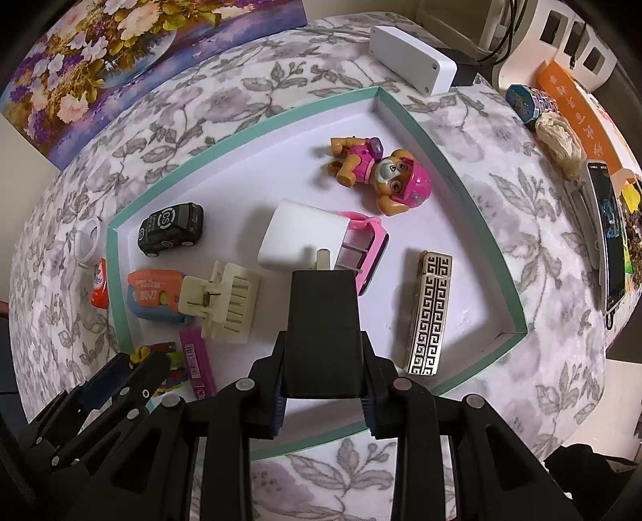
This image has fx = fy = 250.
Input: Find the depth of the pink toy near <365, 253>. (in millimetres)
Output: 148 mm.
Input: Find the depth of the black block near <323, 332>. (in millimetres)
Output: 90 mm.
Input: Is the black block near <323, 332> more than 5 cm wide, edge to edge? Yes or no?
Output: No.
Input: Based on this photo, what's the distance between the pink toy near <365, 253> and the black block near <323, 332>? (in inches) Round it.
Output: 3 in.
